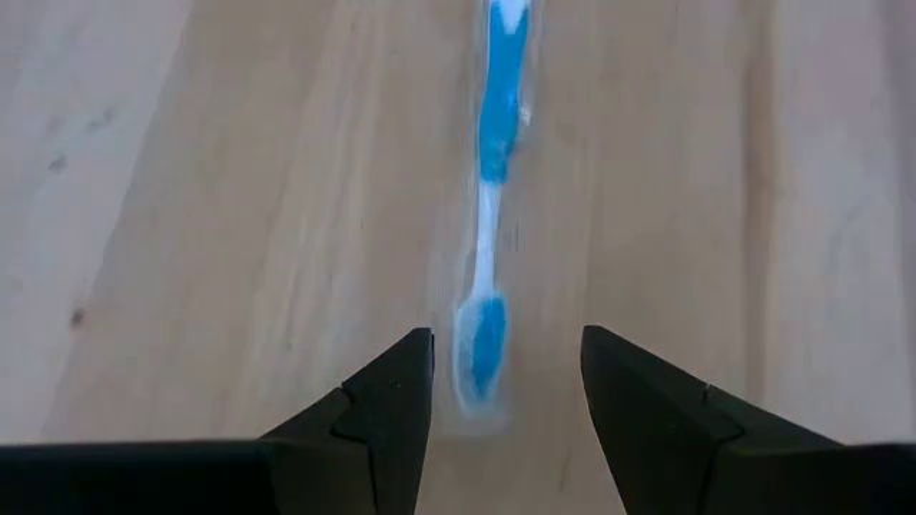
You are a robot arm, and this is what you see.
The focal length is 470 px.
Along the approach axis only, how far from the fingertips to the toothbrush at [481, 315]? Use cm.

approx. 2.4 centimeters

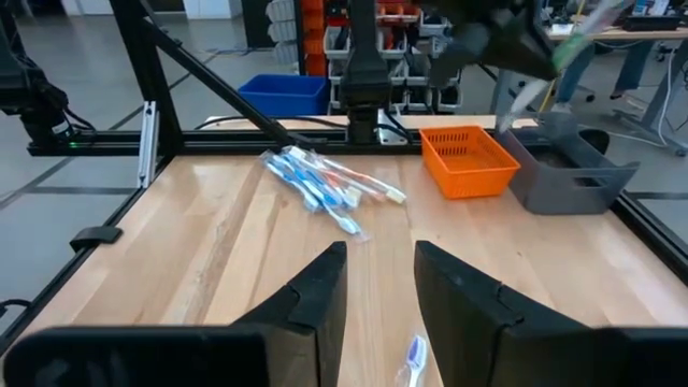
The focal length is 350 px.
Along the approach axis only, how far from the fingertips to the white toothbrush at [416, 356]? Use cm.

approx. 15.6 centimeters

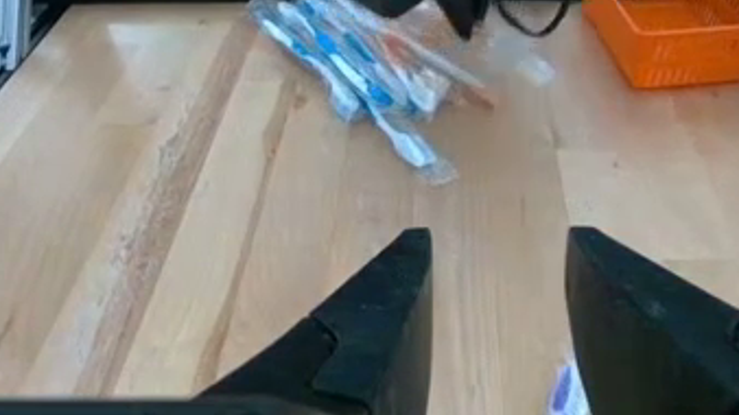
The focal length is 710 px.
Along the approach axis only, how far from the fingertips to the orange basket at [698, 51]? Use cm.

approx. 39.2 centimeters

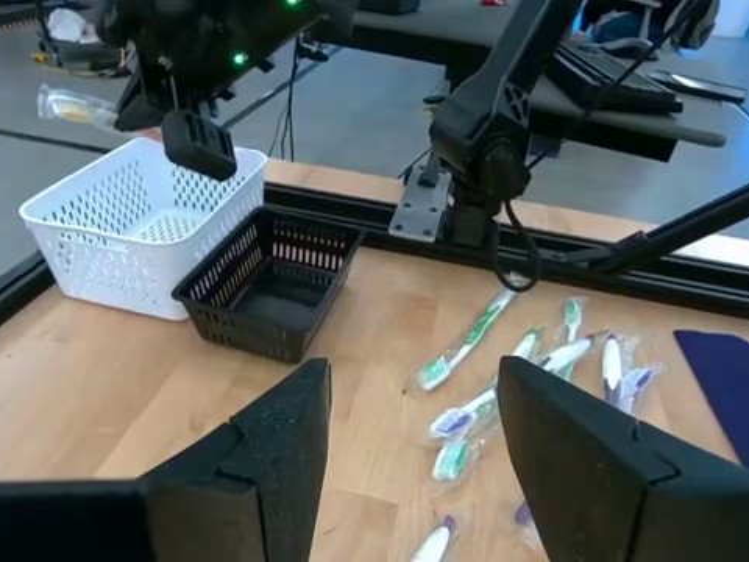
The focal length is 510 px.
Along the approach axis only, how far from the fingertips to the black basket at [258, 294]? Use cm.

approx. 34.1 centimeters

